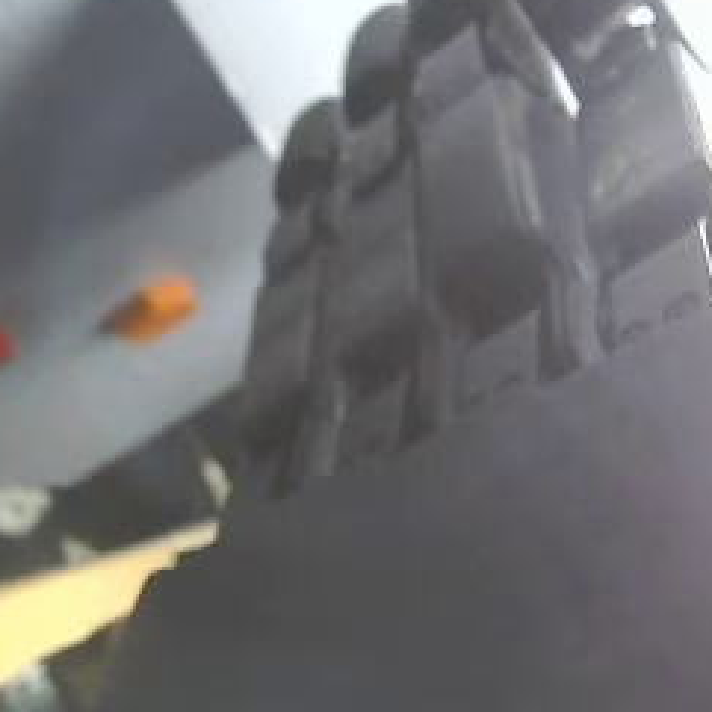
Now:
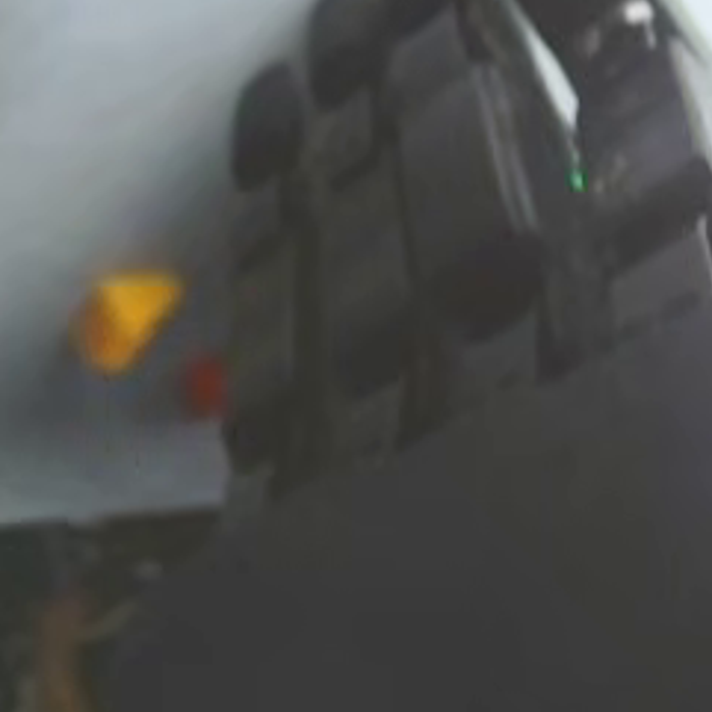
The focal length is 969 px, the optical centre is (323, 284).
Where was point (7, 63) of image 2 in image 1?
out of view
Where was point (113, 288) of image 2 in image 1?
out of view
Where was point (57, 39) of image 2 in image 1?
out of view
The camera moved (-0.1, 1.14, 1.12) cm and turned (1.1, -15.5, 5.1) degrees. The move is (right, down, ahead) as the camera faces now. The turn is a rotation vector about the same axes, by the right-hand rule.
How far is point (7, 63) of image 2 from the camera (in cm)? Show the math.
In image 1: out of view, so can't triangulate
Depth ≈ 25.1 cm
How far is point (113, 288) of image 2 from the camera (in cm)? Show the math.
In image 1: out of view, so can't triangulate
Depth ≈ 36.8 cm
